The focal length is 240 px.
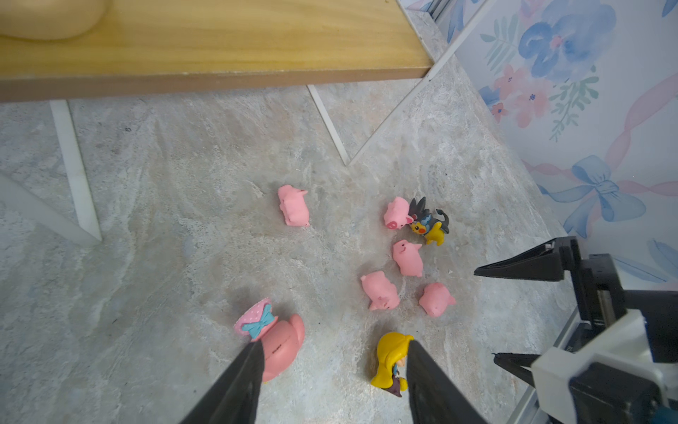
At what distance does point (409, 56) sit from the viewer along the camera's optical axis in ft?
0.660

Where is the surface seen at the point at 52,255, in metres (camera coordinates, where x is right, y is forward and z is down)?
(-0.228, 0.192, 0.030)

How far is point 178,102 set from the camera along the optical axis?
27.4 cm

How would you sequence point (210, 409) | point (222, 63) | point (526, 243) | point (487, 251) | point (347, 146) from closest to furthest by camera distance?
point (210, 409), point (222, 63), point (347, 146), point (487, 251), point (526, 243)

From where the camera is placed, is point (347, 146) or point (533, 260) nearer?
point (533, 260)

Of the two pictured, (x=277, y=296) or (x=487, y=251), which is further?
(x=487, y=251)

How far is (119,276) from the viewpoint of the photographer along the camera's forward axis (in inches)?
8.01

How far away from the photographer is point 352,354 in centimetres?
25.9

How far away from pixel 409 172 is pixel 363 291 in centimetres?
20.4

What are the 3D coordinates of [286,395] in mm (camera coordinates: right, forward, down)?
(-44, 223, 158)

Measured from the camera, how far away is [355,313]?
276mm

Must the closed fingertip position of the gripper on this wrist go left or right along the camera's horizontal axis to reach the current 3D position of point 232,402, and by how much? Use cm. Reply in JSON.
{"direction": "left", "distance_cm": 2.9}

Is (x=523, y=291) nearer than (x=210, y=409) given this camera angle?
No

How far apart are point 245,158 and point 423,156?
0.299 m

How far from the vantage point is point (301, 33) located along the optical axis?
15.6cm

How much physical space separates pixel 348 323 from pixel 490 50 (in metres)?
0.714

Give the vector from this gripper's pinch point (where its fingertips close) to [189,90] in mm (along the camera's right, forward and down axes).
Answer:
(-75, 27, -111)

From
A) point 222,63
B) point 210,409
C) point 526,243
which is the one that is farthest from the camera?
point 526,243

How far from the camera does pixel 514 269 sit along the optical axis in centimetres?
22.2

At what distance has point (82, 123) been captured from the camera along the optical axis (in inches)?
9.05

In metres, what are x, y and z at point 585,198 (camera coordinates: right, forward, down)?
(0.581, 0.546, -0.038)

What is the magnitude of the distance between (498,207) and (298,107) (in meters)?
0.410

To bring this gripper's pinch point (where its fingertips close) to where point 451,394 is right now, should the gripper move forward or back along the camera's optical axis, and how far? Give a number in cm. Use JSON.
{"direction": "back", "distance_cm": 2.9}

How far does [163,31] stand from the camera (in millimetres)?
116

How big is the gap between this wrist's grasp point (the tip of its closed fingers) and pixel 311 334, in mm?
169

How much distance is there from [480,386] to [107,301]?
1.381 ft

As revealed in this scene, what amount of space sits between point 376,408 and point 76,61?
1.079ft
